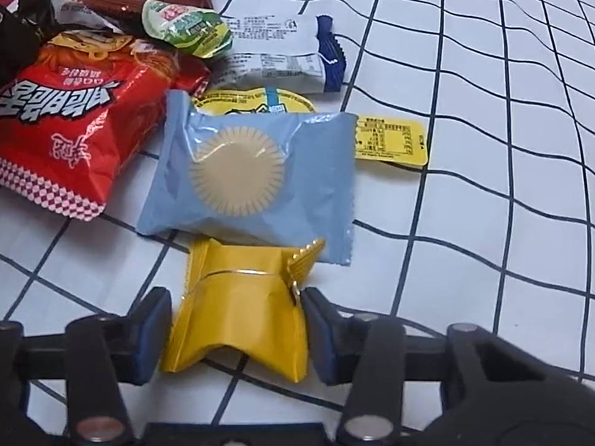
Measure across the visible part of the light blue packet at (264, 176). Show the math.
Real span ≈ 7.9 cm
Edge pixels: (159, 161), (353, 190)
Span in pixels = √((353 - 159)² + (190 - 161)²) = 196 px
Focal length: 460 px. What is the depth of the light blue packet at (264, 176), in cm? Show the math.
Distance from the camera = focal length × real span / span in pixels = 460 × 7.9 / 196 = 18.5 cm
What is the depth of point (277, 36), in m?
0.23
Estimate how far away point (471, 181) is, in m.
0.20
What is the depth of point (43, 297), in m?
0.17
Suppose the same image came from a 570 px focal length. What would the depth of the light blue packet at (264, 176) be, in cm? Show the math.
Distance from the camera = focal length × real span / span in pixels = 570 × 7.9 / 196 = 23.0 cm
